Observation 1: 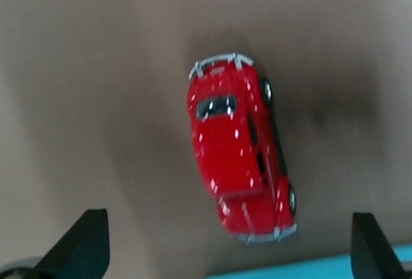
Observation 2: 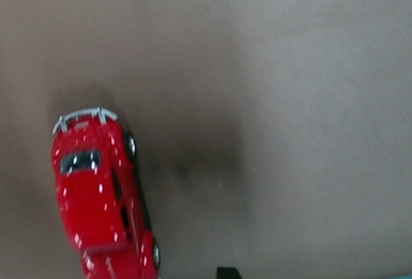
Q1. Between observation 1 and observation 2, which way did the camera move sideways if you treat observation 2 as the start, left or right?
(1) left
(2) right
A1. (1) left

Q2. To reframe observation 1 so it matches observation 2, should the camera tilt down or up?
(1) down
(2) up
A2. (2) up

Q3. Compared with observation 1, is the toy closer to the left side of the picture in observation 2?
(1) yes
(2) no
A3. (1) yes

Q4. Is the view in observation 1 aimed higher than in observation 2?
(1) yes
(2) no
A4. (2) no

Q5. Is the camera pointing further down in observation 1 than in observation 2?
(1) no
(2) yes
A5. (2) yes

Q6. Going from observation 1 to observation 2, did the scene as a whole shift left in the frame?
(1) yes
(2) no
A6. (1) yes

